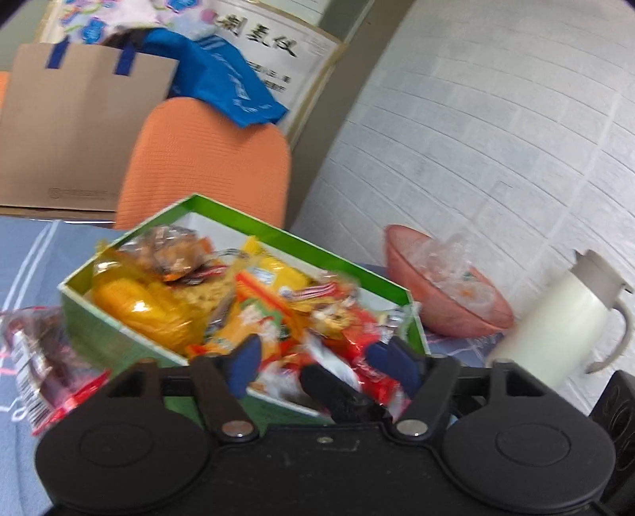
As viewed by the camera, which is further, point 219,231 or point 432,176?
point 432,176

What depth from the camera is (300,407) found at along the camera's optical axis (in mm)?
146

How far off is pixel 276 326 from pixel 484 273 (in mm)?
485

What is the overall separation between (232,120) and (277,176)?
0.547 feet

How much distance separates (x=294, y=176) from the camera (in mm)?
999

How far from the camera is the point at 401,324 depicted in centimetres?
28.2

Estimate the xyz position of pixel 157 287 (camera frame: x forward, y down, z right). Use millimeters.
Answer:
(174, 10, -112)

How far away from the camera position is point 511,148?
1.564 feet

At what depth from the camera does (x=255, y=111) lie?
0.579 meters

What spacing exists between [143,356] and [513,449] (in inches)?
6.62

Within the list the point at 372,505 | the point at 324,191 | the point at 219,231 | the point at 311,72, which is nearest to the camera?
the point at 372,505

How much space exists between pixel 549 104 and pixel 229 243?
64.4 cm

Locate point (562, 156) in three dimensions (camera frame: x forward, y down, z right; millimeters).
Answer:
(390, -217, 444)

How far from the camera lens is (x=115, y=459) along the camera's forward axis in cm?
4.1

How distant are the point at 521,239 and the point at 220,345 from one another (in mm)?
536

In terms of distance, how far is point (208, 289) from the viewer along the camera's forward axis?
8.00 inches

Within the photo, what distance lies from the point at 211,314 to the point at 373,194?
0.694 metres

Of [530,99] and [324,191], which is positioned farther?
[324,191]

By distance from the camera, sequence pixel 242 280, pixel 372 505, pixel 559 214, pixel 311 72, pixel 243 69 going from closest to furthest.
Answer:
pixel 372 505 → pixel 242 280 → pixel 559 214 → pixel 243 69 → pixel 311 72

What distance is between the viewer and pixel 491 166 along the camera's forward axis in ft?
1.694

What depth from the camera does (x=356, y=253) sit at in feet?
2.709

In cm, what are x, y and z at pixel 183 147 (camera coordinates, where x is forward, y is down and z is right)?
(47.6, -23.6, -26.8)

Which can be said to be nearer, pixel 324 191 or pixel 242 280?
pixel 242 280
